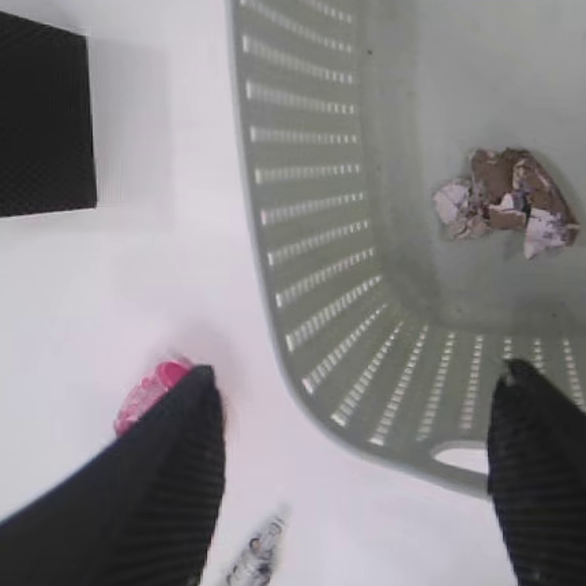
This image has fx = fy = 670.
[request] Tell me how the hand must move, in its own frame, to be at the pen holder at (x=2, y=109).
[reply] 11.9 cm left; 1.8 cm up; 13.7 cm forward
